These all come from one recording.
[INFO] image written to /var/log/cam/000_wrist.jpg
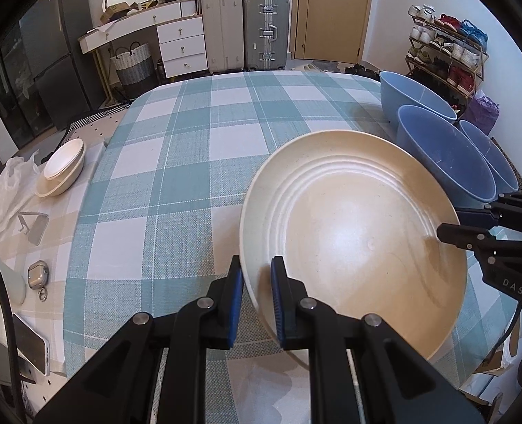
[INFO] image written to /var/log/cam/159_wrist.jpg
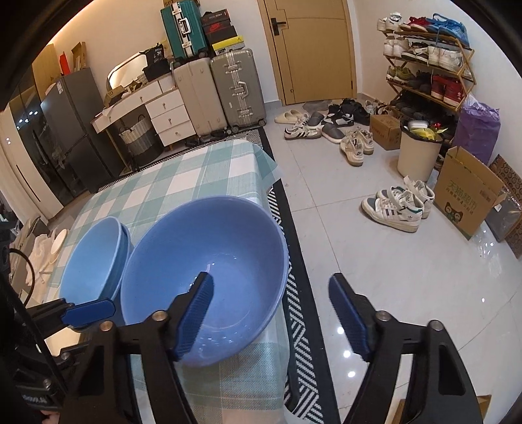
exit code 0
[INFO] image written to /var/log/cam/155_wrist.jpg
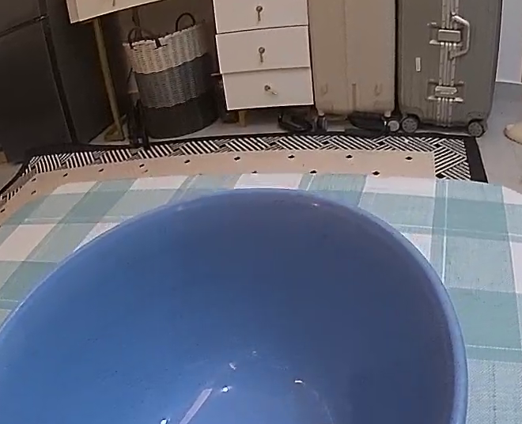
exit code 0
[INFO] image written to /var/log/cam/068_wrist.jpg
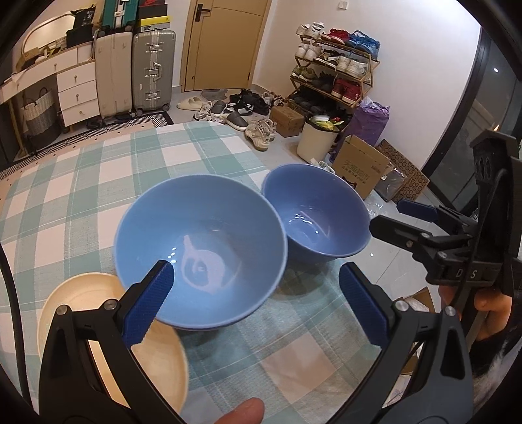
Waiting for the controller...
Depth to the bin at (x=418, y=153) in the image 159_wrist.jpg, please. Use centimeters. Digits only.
83
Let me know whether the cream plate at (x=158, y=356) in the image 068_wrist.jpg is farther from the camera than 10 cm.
yes
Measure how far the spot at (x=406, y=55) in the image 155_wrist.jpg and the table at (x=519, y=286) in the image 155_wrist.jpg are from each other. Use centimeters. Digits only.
158
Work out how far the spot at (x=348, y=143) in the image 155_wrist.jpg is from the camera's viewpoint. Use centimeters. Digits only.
189
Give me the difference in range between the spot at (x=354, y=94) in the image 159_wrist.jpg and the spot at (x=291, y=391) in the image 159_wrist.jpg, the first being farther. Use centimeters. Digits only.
162
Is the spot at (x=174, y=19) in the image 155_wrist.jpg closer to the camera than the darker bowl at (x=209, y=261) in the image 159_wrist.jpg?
no
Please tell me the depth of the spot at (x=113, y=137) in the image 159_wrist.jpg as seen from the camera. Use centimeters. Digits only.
168
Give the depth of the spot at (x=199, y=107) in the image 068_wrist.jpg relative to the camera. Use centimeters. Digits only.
200
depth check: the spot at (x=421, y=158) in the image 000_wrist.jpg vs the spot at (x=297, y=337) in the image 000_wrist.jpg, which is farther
spot at (x=421, y=158) in the image 000_wrist.jpg
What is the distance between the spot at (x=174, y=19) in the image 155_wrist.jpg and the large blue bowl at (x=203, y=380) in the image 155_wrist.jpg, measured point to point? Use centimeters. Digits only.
239
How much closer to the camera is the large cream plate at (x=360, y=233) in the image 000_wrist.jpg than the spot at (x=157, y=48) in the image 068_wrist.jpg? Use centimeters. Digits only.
113
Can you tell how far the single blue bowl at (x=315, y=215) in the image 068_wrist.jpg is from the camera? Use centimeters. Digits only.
41
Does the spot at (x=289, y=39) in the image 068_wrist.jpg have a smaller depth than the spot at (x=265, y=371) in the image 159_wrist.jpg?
no
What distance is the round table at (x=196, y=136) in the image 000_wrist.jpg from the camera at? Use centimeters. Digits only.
35
